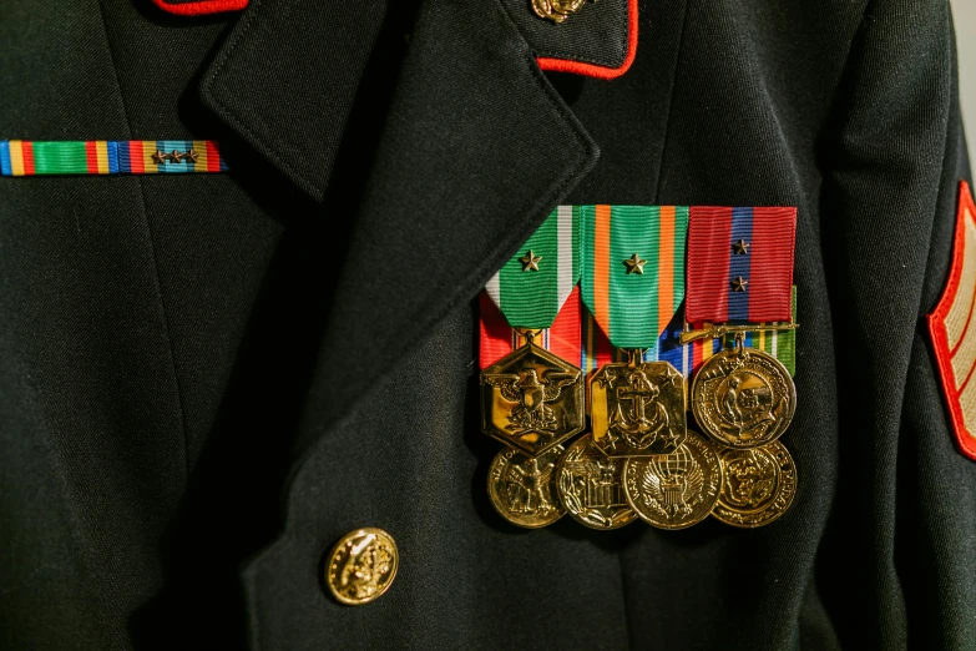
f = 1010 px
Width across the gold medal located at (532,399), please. ~3.4 cm
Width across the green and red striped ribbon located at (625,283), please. ~3.2 cm
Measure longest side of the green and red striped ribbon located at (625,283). ~4.5 cm
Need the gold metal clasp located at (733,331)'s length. ~3.9 cm
